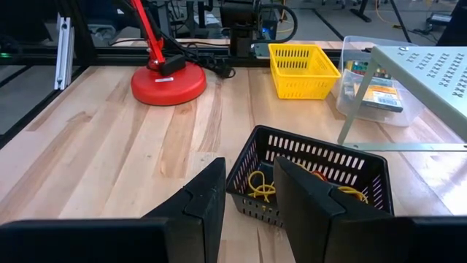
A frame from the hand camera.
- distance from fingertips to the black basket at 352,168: 21.6cm.
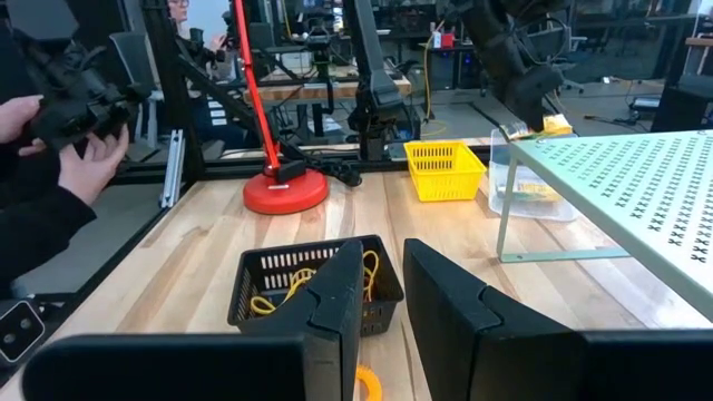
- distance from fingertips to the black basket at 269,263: 31.8cm.
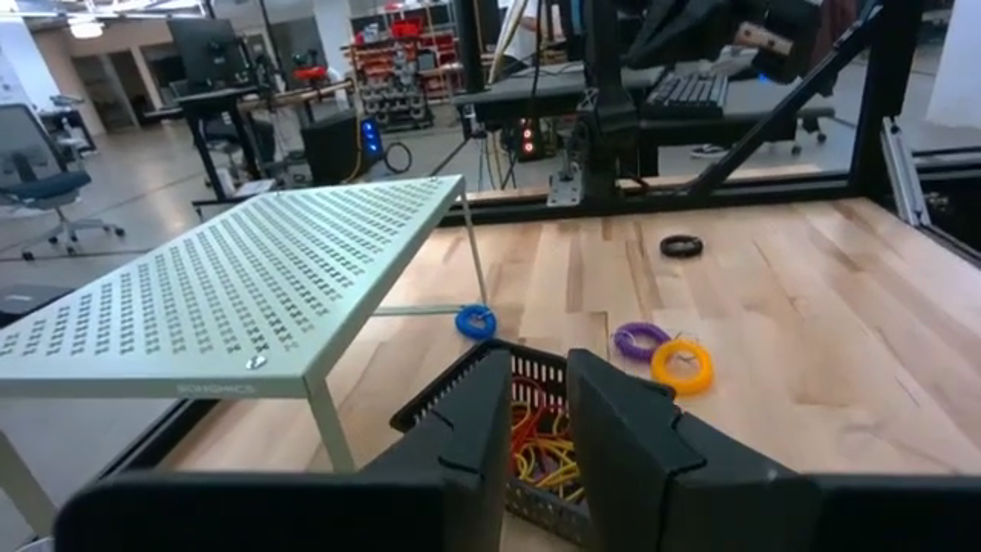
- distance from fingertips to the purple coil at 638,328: 37.9cm.
